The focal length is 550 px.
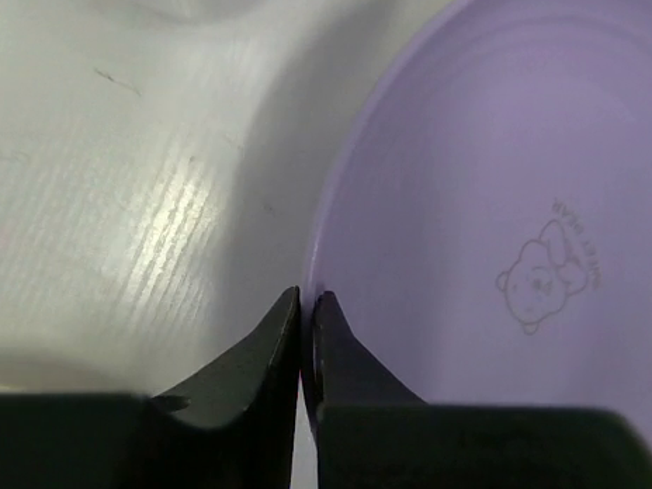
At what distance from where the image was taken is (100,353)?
183 mm

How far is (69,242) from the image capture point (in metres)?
0.178

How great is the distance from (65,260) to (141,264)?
24 millimetres

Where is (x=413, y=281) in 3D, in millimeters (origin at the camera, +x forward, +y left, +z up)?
(176, -28, -12)

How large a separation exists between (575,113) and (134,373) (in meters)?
0.170

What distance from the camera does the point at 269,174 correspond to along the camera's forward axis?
0.184m

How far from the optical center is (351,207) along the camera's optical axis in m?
0.169

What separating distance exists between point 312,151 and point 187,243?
0.170 feet

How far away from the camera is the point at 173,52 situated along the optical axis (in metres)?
0.177

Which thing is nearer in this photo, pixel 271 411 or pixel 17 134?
pixel 271 411

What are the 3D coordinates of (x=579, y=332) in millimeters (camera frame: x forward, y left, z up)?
(195, -91, -31)

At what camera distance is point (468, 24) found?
16.6cm

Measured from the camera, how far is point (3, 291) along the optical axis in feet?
0.581

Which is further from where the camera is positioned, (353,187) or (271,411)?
(353,187)

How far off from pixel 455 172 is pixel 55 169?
128 mm

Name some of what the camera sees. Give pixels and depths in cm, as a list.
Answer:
- lavender plate (558, 208): 18.6 cm

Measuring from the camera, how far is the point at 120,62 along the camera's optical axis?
17.5cm
